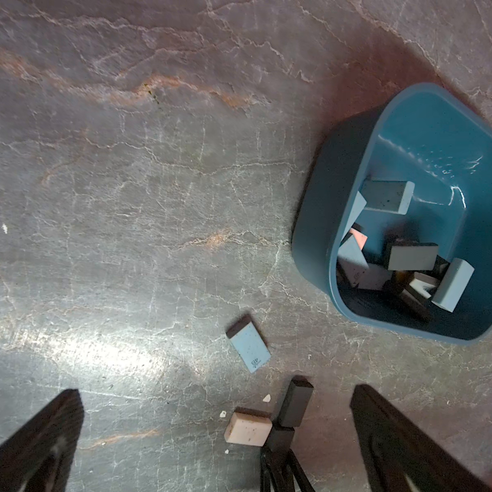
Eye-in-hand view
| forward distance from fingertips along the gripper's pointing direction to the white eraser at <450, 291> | 15.0 centimetres |
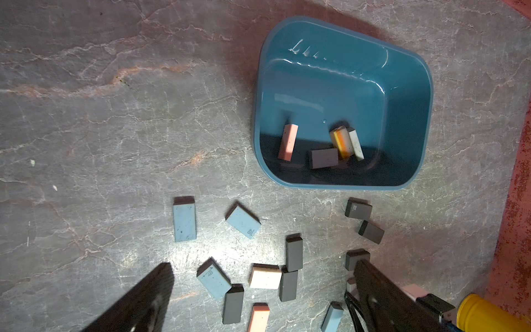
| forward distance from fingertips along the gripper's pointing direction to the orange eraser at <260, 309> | 9.3 centimetres |
